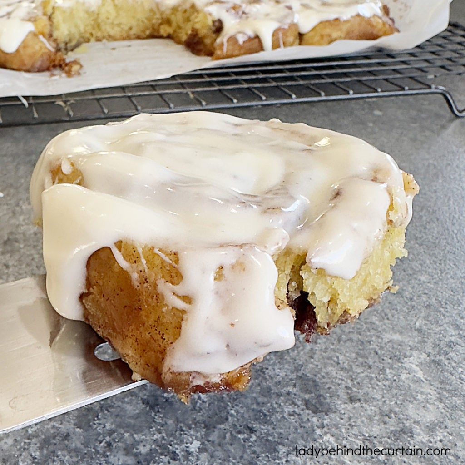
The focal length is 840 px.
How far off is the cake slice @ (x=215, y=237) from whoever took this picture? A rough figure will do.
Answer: 7 inches
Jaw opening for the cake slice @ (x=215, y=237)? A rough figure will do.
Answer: 3 inches
